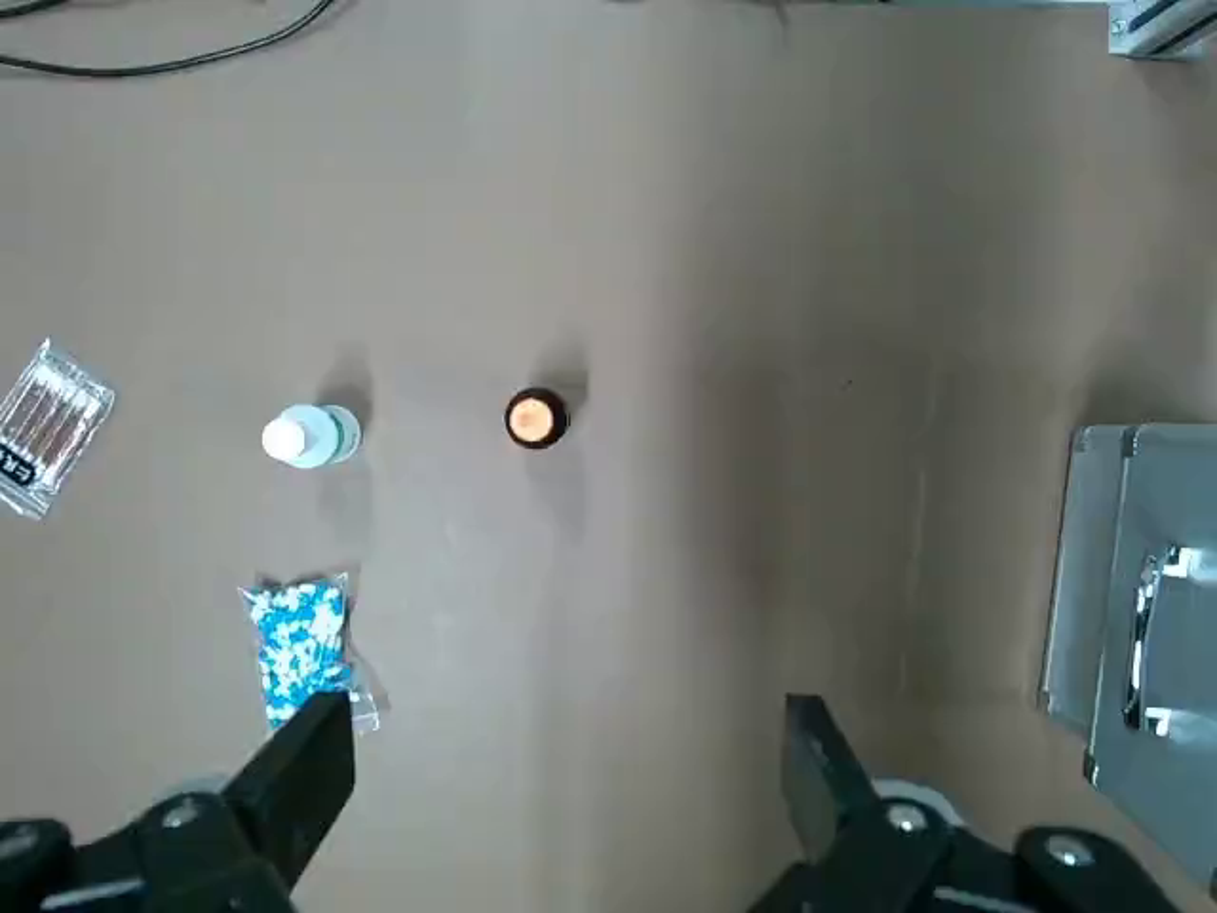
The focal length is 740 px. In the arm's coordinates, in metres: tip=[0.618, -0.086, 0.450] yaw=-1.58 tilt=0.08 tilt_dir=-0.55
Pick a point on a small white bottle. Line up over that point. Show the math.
Small white bottle: at (307, 436)
Spot straight below the gripper: (587, 497)
Gap right in the image ≈ -0.194 m
Gap up in the image ≈ 0.052 m
Image right, in the arm's axes = (cos(yaw), sin(yaw)) = (cos(-1.58), sin(-1.58)) = (-0.009, -1.000)
Image up, in the arm's axes = (-sin(yaw), cos(yaw)) = (1.000, -0.009)
Move = gap right × image right + gap up × image up = -0.194 × (-0.009, -1.000) + 0.052 × (1.000, -0.009) = (0.054, 0.194) m
New position = tip + move = (0.618, -0.086) + (0.054, 0.194) = (0.672, 0.108) m
Length of the move = √(0.054² + 0.194²) = 0.201 m
Lined up before moving (within 0.02 m)? 0.201 ≥ 0.02, so no
